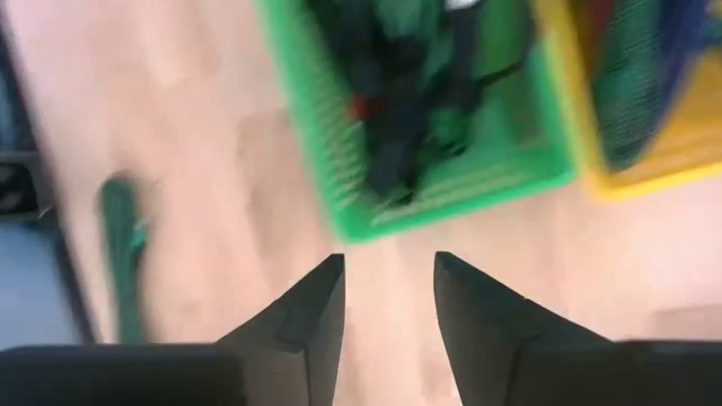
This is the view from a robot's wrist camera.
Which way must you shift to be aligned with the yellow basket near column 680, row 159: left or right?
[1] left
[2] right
2
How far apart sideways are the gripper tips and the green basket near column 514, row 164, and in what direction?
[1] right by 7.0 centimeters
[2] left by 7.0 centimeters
1
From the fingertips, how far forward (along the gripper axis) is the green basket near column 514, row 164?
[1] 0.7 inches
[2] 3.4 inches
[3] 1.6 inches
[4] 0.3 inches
2
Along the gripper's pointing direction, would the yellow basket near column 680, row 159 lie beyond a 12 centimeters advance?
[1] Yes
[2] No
2
